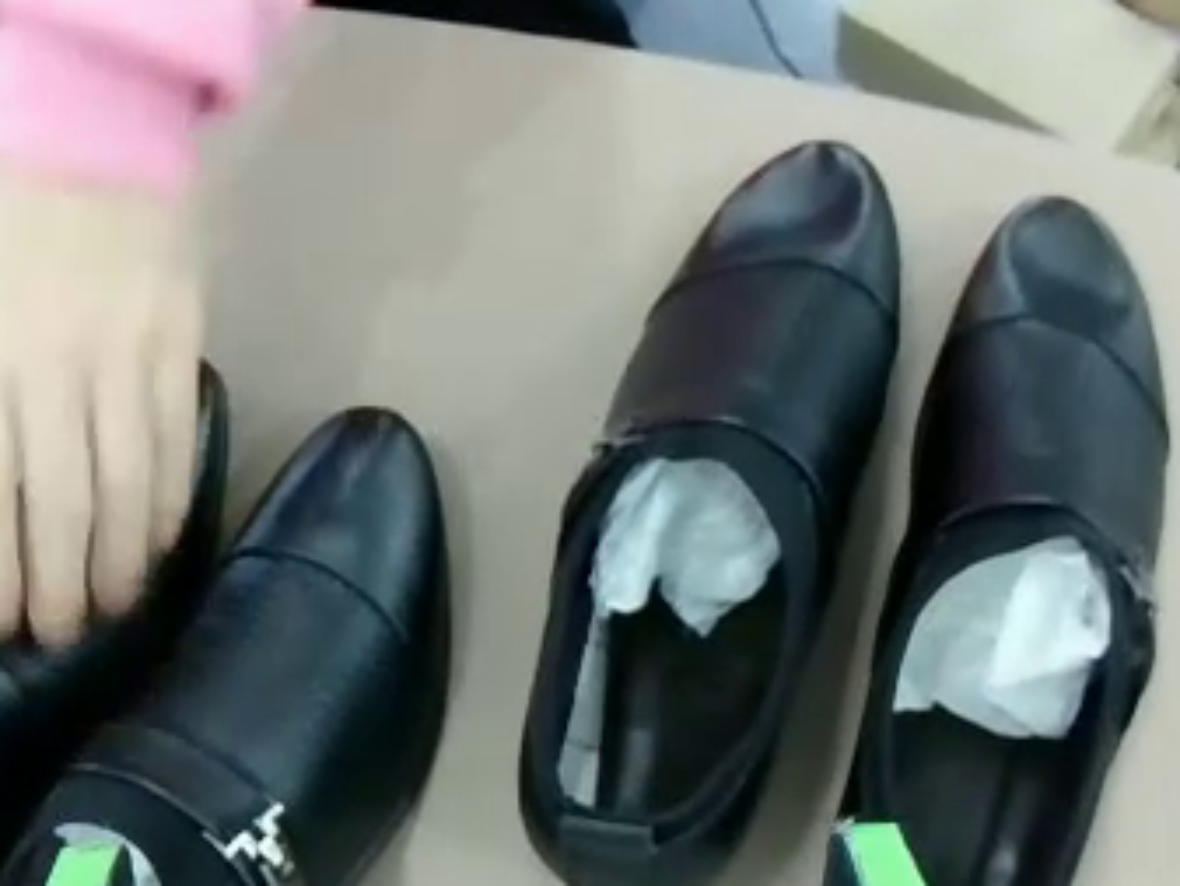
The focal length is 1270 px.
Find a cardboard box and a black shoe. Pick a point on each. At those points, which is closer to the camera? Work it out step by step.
Cardboard box: at (964, 22), depth ≈ 123.8 cm
Black shoe: at (768, 344), depth ≈ 37.6 cm
Comparison: 37.6 < 123.8
Answer: black shoe
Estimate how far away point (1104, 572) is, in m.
0.300
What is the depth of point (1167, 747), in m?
0.365
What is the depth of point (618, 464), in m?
0.353
